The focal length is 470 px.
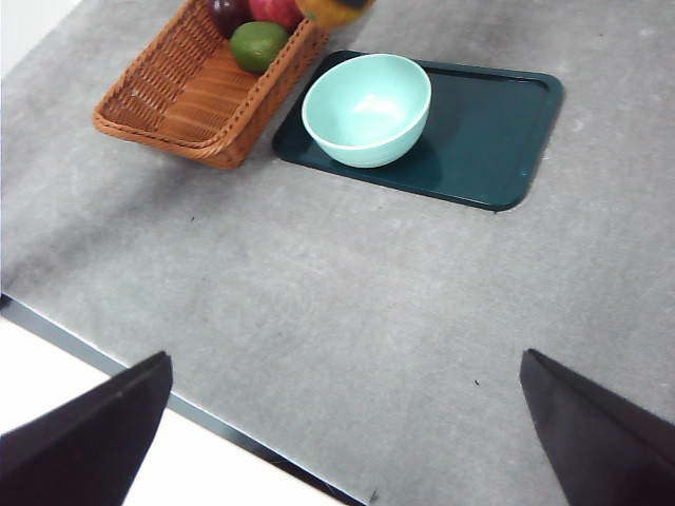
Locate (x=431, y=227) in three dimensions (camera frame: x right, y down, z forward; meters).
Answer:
(0.077, -0.022, 0.423)

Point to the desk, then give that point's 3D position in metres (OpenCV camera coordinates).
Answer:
(369,316), at (0.020, 0.054, 0.393)

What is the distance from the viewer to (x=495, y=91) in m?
0.479

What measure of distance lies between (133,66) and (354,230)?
1.095 feet

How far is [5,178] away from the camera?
602 millimetres

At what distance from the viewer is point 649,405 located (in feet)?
1.036

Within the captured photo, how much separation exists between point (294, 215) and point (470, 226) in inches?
6.60

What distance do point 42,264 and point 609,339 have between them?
0.543m

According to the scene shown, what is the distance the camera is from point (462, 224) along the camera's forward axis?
0.417 m

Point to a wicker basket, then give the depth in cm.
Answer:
(189, 96), 58.3 cm

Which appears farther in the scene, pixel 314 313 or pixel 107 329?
pixel 107 329

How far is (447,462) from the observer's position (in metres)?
0.327

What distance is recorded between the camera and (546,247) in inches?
15.26

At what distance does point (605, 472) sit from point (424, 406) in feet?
0.886

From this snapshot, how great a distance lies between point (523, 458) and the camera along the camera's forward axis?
0.318 metres

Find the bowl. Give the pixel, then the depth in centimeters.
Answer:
(367, 109), 49.2 centimeters

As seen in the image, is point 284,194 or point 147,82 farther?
point 147,82

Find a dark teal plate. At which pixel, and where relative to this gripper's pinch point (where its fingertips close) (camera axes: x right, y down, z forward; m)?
[485, 136], offset (0.132, -0.139, 0.330)

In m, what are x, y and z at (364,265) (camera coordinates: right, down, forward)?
(0.016, 0.012, 0.419)

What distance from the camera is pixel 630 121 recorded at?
42.7 cm

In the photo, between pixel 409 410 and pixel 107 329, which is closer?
pixel 409 410
